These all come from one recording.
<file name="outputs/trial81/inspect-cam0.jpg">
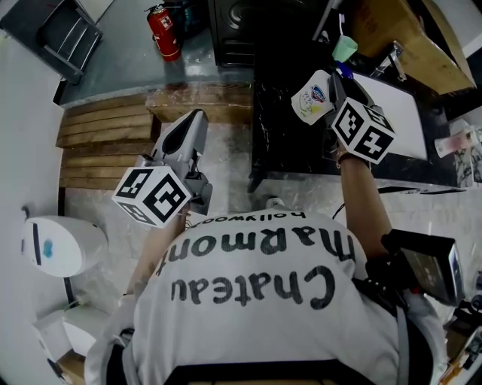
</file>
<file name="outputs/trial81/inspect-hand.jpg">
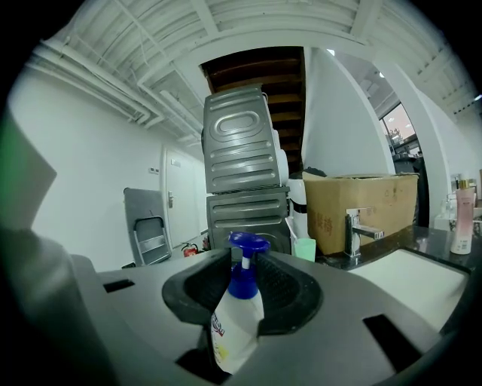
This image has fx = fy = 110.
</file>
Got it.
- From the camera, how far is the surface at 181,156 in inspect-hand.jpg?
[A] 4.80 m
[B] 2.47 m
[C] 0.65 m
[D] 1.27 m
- [B] 2.47 m
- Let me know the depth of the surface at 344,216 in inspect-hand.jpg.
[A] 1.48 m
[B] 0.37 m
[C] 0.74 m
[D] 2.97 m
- [B] 0.37 m
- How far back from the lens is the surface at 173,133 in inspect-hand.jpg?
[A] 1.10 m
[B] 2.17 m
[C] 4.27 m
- [B] 2.17 m
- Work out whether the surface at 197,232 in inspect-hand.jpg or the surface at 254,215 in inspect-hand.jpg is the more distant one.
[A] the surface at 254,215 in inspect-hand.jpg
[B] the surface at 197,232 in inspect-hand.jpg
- [B] the surface at 197,232 in inspect-hand.jpg
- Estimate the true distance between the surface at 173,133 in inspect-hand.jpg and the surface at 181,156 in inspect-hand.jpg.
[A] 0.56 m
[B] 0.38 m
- [A] 0.56 m
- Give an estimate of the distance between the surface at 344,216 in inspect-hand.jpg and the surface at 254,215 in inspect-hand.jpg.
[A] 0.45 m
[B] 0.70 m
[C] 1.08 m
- [A] 0.45 m
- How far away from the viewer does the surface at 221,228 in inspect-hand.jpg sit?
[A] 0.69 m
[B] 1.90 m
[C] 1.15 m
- [A] 0.69 m
